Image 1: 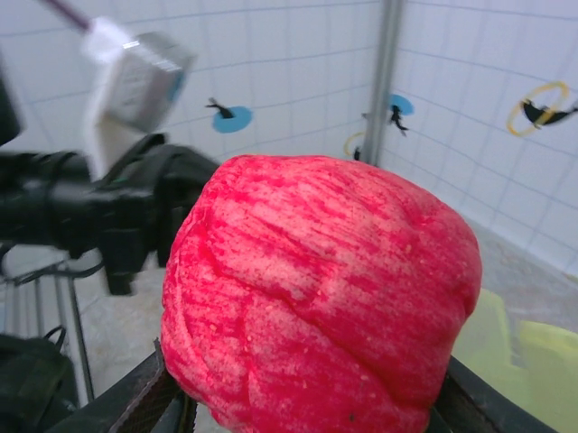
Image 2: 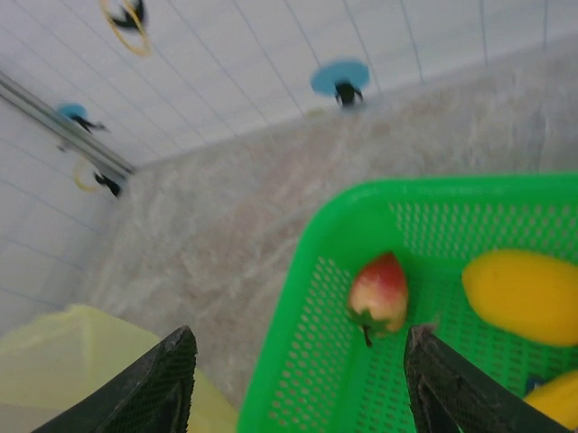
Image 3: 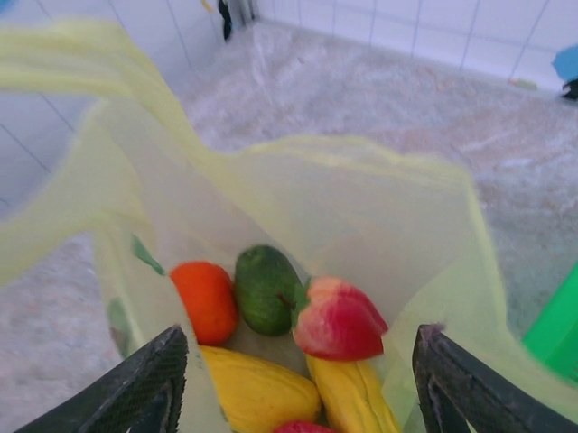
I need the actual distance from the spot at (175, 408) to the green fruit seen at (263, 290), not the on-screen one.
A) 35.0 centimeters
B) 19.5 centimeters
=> B
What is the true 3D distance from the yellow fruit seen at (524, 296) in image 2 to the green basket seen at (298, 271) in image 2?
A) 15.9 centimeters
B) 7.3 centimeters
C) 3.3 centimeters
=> A
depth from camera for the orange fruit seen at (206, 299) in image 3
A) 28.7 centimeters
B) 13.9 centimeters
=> A
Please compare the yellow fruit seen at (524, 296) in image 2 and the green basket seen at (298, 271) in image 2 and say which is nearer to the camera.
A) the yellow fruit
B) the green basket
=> A
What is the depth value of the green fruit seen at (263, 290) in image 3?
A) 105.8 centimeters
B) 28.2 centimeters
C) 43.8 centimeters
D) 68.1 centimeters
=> B
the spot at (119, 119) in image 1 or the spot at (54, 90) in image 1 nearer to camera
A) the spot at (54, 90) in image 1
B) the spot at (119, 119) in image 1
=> B
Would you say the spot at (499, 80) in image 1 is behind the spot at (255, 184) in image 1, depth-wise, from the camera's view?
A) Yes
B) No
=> A
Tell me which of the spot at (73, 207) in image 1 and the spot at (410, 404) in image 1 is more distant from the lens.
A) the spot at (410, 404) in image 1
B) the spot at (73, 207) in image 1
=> B
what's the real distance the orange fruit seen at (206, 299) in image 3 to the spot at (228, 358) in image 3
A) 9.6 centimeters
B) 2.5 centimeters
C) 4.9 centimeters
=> C
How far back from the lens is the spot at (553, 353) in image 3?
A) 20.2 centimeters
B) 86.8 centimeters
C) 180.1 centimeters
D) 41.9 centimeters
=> A
